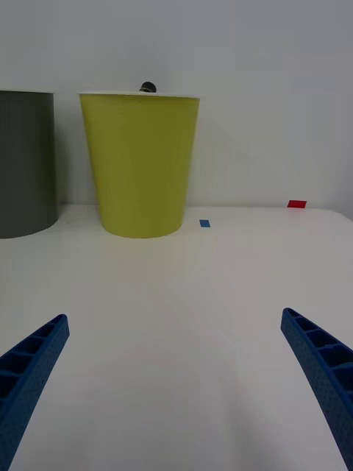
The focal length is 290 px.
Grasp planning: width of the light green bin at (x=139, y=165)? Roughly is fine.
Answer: 7 in
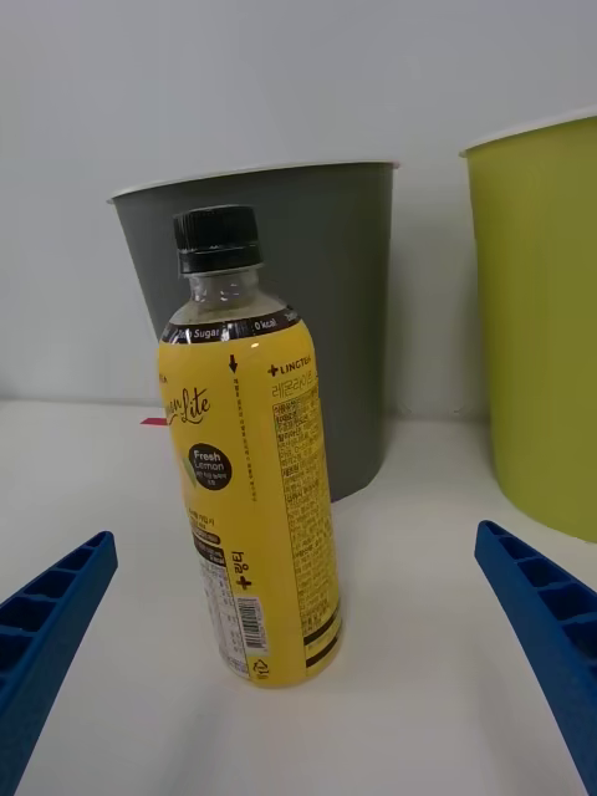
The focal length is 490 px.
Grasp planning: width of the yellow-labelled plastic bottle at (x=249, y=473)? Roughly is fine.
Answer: 2 in
